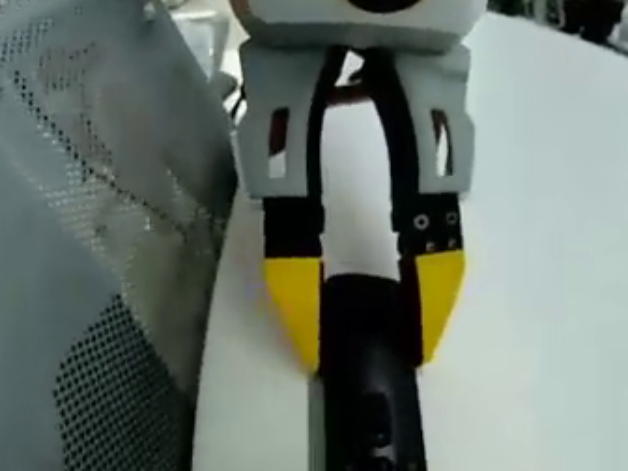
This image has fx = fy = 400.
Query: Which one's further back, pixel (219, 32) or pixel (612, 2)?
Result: Pixel (612, 2)
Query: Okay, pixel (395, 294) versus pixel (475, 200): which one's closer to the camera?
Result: Pixel (395, 294)
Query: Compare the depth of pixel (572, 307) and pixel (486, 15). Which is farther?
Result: Pixel (486, 15)
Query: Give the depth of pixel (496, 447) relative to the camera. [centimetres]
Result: 13.2 centimetres
